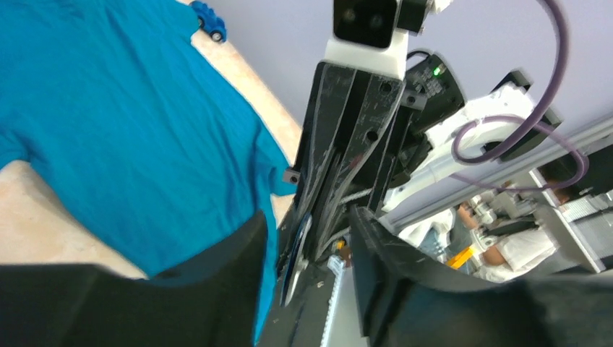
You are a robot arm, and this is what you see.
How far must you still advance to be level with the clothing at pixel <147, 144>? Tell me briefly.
226 millimeters.
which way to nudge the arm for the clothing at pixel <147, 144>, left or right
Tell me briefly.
Left, as far as I can tell.
